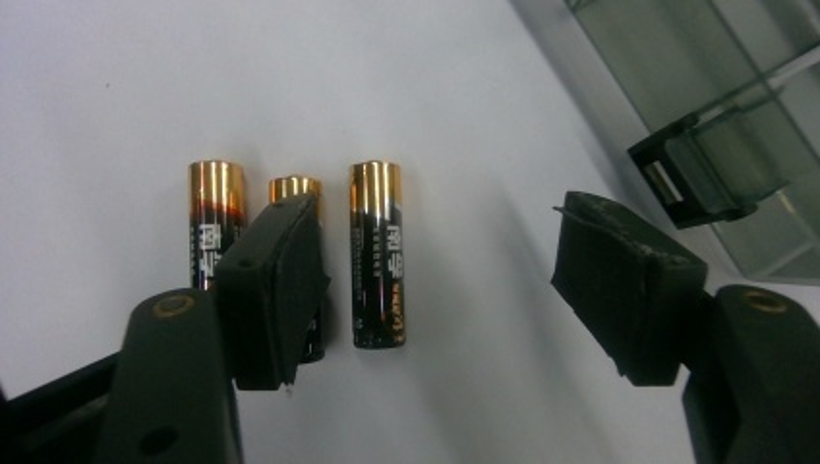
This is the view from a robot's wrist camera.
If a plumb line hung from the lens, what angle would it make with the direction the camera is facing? 5°
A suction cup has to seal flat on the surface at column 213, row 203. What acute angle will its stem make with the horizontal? 77°
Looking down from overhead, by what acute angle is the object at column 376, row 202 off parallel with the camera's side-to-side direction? 90°
